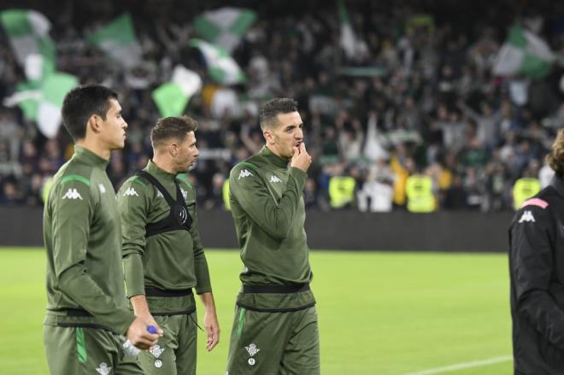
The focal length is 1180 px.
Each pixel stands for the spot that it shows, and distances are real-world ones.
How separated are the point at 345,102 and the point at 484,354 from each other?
19.9 meters

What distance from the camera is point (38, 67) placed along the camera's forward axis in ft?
103

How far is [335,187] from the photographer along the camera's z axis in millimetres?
26516

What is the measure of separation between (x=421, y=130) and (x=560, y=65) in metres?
4.19

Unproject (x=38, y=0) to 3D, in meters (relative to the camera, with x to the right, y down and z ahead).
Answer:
(-7.83, -6.02, 37.88)

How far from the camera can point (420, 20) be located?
3350 centimetres

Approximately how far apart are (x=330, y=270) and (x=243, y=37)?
15105mm

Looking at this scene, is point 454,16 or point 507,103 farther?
point 454,16

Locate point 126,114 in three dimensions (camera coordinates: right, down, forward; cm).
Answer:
(-420, -196, 3183)

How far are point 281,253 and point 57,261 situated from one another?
6.64 ft

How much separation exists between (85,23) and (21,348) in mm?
26848

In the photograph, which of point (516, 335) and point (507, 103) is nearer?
point (516, 335)

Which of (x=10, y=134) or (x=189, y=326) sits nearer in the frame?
(x=189, y=326)

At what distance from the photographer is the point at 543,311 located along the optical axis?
4.74m

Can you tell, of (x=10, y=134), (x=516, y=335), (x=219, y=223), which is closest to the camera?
(x=516, y=335)

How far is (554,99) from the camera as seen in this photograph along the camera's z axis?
29.5 m

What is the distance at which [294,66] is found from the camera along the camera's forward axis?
1303 inches

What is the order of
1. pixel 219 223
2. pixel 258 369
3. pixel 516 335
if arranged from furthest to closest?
pixel 219 223
pixel 258 369
pixel 516 335

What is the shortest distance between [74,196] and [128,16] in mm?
29130

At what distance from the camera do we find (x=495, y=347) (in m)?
12.6

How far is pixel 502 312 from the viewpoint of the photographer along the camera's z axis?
1563 cm

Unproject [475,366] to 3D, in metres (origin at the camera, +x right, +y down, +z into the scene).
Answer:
(1.87, 1.74, 11.39)

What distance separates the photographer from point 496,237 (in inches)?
926
